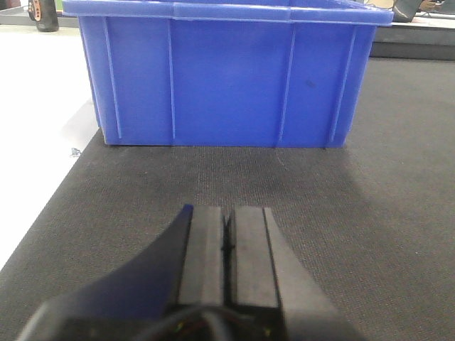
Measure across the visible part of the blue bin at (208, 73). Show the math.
Physical span ≈ 31.3 cm
Endpoints: (89, 73), (362, 73)
Span in the image = 362 - 89 = 273 px
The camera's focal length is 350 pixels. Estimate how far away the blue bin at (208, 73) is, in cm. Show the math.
Distance = focal length * physical span / span in the image = 350 * 31.3 / 273 = 40.1 cm
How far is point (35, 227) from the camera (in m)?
0.30
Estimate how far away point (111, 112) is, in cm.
41.9
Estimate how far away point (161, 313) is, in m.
0.07
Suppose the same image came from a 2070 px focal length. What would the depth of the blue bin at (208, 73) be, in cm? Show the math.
Distance = focal length * physical span / span in the image = 2070 * 31.3 / 273 = 237.3 cm
